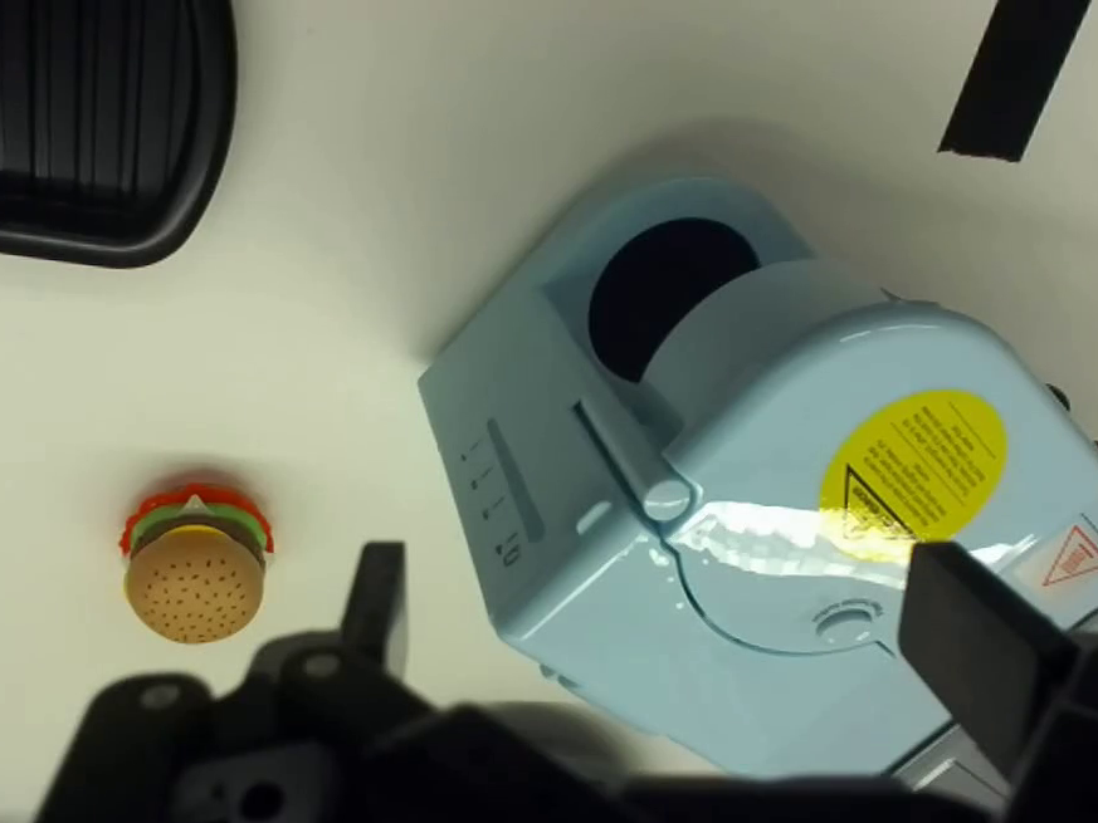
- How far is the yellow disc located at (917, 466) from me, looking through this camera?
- Approx. 0.298 metres
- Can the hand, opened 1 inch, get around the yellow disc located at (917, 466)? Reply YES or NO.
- NO
